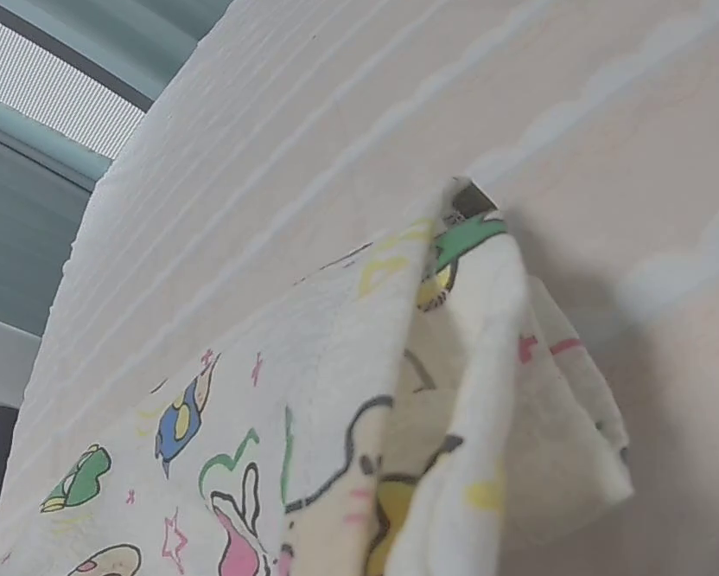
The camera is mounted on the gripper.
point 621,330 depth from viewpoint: 11 cm.
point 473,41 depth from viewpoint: 22 cm.
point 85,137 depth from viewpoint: 156 cm.
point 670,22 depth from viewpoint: 14 cm.
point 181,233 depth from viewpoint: 40 cm.
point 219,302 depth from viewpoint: 28 cm.
